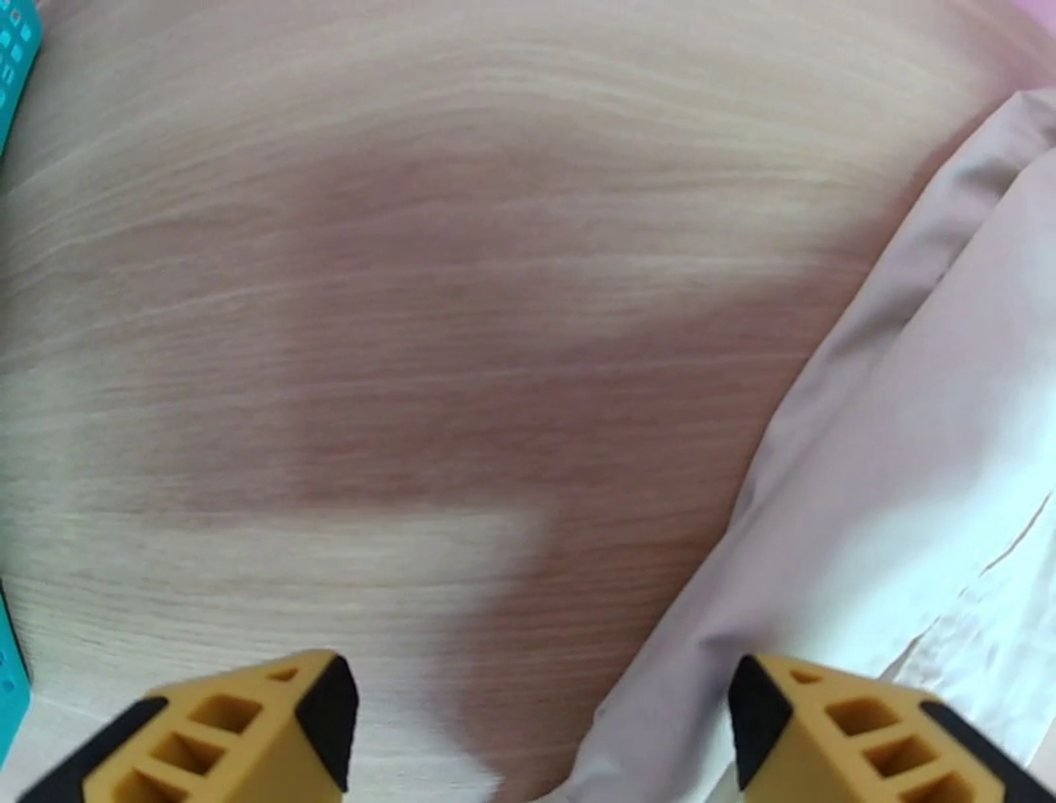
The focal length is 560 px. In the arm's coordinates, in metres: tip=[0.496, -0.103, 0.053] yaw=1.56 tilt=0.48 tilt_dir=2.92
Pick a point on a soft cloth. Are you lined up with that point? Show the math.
Soft cloth: at (889, 547)
Spot straight below the gripper: (524, 605)
Offset right in the picture ≈ 0.073 m
Offset up in the picture ≈ 0.020 m
Picture right, in the arm's axes = (cos(yaw), sin(yaw)) = (cos(1.56), sin(1.56)) = (0.011, 1.000)
Picture up, in the arm's axes = (-sin(yaw), cos(yaw)) = (-1.000, 0.011)
Move = offset right · picture right + offset up · picture up = 0.073 · (0.011, 1.000) + 0.020 · (-1.000, 0.011) = (-0.019, 0.073) m
Goal = tip + move = (0.496, -0.103) + (-0.019, 0.073) = (0.477, -0.030) m
Length of the move = √((-0.019)² + 0.073²) = 0.075 m
Lined up (within 0.02 m)? 0.075 ≥ 0.02, so no
